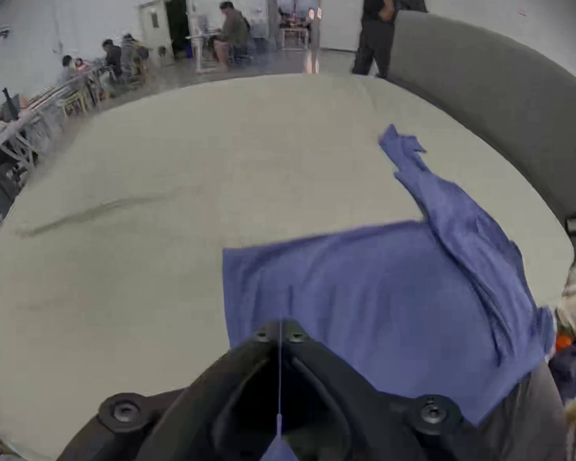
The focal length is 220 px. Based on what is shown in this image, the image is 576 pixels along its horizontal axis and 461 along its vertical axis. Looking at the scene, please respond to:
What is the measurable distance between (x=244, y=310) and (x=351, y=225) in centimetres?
22.1

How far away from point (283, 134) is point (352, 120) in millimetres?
259

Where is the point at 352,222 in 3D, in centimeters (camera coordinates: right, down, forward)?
(11.2, -1.3, 37.3)

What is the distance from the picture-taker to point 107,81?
2533 mm

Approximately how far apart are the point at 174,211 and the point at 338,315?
33.0 cm

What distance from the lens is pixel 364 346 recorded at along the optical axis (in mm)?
246

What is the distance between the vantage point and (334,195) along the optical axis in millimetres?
415

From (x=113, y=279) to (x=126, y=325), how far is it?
87 millimetres

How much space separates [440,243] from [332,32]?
26.016ft

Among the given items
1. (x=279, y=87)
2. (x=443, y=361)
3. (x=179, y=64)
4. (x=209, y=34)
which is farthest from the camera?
(x=179, y=64)

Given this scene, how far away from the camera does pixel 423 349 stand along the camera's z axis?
0.780 ft

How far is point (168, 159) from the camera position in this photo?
487mm

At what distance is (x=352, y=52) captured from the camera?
5.709m

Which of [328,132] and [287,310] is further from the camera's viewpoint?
[328,132]

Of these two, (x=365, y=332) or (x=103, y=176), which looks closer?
(x=365, y=332)

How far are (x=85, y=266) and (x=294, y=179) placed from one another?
0.444 meters

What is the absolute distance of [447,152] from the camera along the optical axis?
1.862 ft

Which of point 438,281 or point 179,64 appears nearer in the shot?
point 438,281

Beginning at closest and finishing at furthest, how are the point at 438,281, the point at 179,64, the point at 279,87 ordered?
the point at 438,281 → the point at 279,87 → the point at 179,64

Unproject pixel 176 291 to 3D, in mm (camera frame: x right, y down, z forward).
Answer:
(-159, 88, 284)

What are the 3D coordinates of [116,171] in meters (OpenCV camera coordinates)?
(-0.454, -0.155, 0.461)

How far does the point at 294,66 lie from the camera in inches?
139.27

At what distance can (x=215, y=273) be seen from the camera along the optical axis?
1.007 feet
